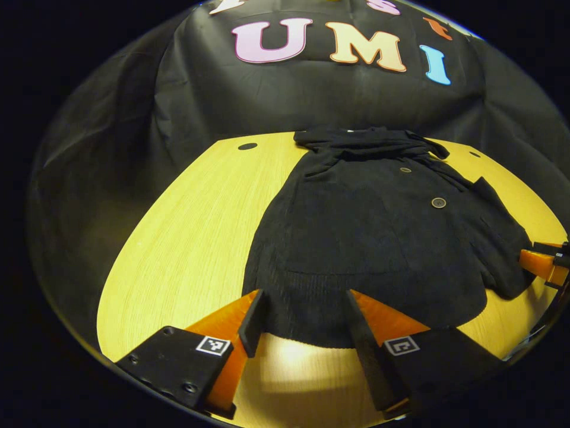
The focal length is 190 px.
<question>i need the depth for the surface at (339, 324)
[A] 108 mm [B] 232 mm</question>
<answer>A</answer>
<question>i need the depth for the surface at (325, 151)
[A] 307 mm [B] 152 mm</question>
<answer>A</answer>
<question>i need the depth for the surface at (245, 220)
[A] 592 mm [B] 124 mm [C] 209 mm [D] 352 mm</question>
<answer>C</answer>
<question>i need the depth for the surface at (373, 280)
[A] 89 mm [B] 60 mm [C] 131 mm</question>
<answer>C</answer>
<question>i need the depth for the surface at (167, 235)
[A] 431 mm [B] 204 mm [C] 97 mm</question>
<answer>B</answer>
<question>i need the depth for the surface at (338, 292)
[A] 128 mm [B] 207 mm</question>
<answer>A</answer>
